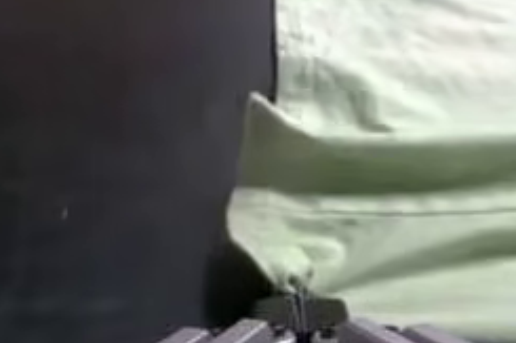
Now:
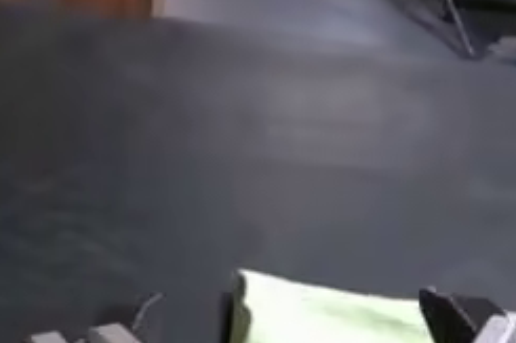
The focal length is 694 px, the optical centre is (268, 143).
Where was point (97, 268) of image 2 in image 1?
[202, 17]
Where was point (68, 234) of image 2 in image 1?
[180, 6]
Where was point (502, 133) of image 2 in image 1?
out of view
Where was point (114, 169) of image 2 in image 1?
out of view
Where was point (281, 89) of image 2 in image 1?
out of view
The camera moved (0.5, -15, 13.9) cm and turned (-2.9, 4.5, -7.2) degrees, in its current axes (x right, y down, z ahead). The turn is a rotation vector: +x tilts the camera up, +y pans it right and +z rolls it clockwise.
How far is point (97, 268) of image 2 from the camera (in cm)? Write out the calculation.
Same point in image 1: (202, 17)
Lens distortion: small
With the camera's turn undone = (202, 17) rotated by (2.9, -4.5, 7.2) degrees = (165, -32)
Shift in y = -32 - 268 = -300 px
Pixels from centre = -32 - 143 = -175 px
Depth = (focal length * move down - pixels from centre * move ahead) / shift = (694 * (-15) - (-175) * 13.9) / (-300) = (-10410 - (-2432.5)) / (-300) = -7977.5 / (-300) = 26.6 cm
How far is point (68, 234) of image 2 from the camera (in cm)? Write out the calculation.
Same point in image 1: (180, 6)
Lens distortion: small
With the camera's turn undone = (180, 6) rotated by (2.9, -4.5, 7.2) degrees = (143, -46)
Shift in y = -46 - 234 = -280 px
Pixels from centre = -46 - 143 = -189 px
Depth = (focal length * move down - pixels from centre * move ahead) / shift = (694 * (-15) - (-189) * 13.9) / (-280) = (-10410 - (-2627.1)) / (-280) = -7782.9 / (-280) = 27.8 cm
